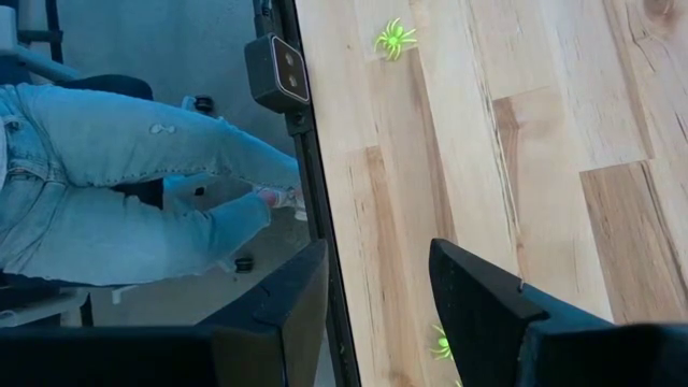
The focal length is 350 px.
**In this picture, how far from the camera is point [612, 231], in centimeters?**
23.0cm

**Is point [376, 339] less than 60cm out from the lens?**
yes

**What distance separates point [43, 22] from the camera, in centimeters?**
157.2cm

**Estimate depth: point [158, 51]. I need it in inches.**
54.1in

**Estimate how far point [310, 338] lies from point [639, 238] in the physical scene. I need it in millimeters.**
246mm

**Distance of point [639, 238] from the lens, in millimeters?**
225mm

